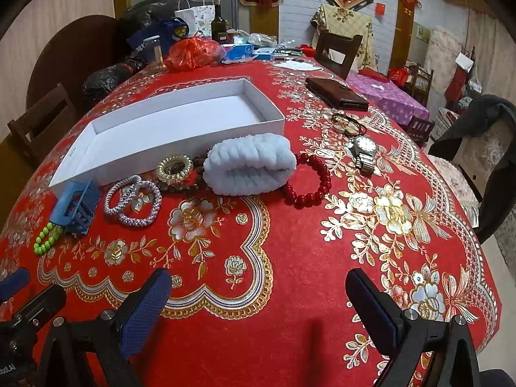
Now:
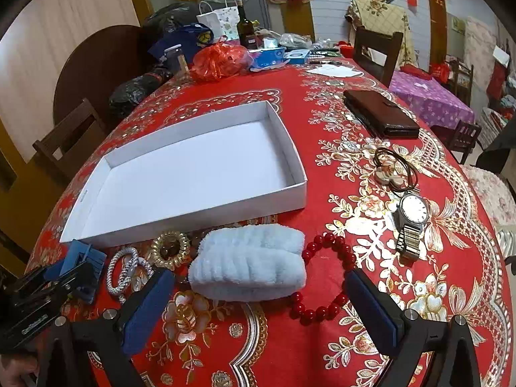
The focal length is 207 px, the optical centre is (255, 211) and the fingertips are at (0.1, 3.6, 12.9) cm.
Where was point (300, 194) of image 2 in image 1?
[280, 126]
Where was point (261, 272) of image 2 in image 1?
[266, 152]
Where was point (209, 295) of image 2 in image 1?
[218, 188]
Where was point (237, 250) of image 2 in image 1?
[246, 143]
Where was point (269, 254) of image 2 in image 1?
[270, 144]
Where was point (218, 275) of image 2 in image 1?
[235, 154]
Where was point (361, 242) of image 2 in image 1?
[328, 161]
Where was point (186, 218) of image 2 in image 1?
[190, 142]
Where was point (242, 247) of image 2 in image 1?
[249, 142]
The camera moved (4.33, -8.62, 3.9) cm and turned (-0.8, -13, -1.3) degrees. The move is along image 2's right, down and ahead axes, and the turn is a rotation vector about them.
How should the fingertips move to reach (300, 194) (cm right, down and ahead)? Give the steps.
In image 1: (280, 126)
Lens distortion: too large to triangulate
Depth by eye ≈ 17.9 cm
Right of the camera = (x − centre x) × depth ÷ focal length = (300 − 255) × 17.9 ÷ 207 = 3.9 cm
Down from the camera = (y − centre y) × depth ÷ focal length = (194 − 211) × 17.9 ÷ 207 = -1.5 cm
Offset = (right, down, depth) − fingertips = (3.9, -1.5, 17.9) − (0.1, 3.6, 12.9) = (3.8, -5.1, 5.0) cm
Is that point where the fingertips would close? no
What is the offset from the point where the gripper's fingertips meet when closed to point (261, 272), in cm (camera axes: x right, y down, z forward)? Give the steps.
In image 1: (266, 152)
Lens distortion: small
Corrected for the turn = (266, 152) rotated by (0.8, 13, 1.3) degrees = (316, 147)
Parallax in y = 147 − 272 = -125 px
Pixels from centre = 147 − 211 = -64 px
Depth = (focal length × move down − pixels from centre × move ahead) ÷ parallax = (207 × (-8.62) − (-64) × 3.9) ÷ (-125) = (-1784.34 − (-249.6)) ÷ (-125) = -1534.74 ÷ (-125) = 12.3 cm
Right of the camera = (x − centre x) × depth ÷ focal length = (261 − 255) × 12.3 ÷ 207 = 0.4 cm
Down from the camera = (y − centre y) × depth ÷ focal length = (272 − 211) × 12.3 ÷ 207 = 3.6 cm
Offset = (right, down, depth) − fingertips = (0.4, 3.6, 12.3) − (0.1, 3.6, 12.9) = (0.3, 0.0, -0.6) cm
Is that point where the fingertips would close? yes
